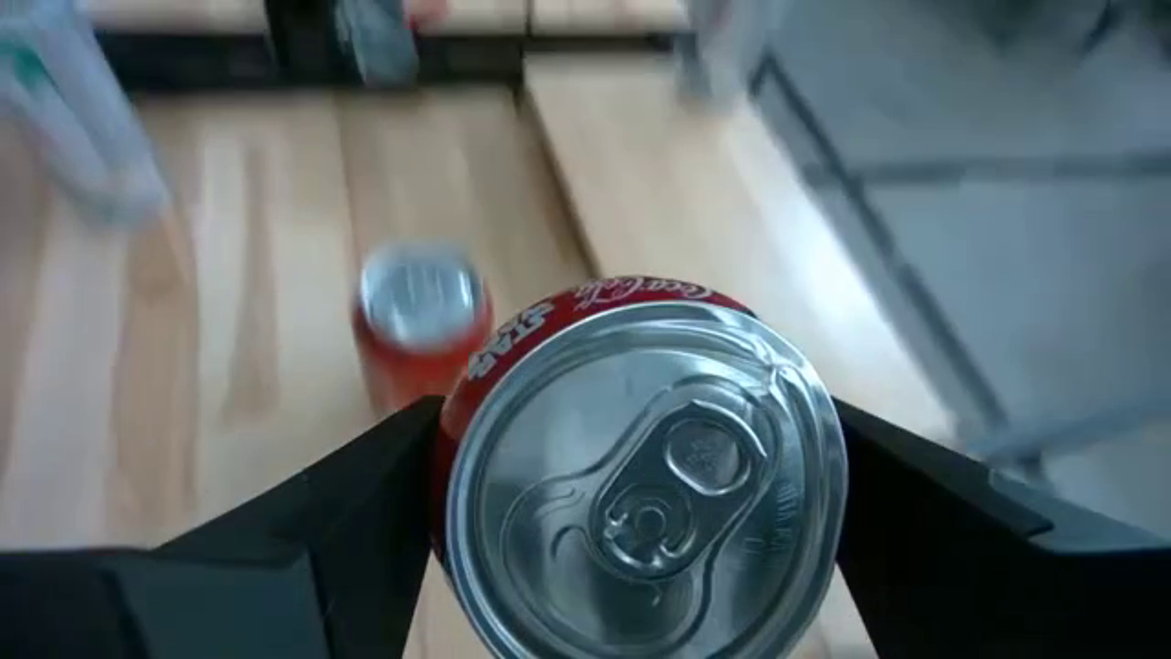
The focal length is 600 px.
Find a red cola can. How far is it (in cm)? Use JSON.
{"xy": [425, 304], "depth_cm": 26.4}
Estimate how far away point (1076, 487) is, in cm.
144.5
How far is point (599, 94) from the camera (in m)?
0.493
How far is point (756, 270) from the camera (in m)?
0.422
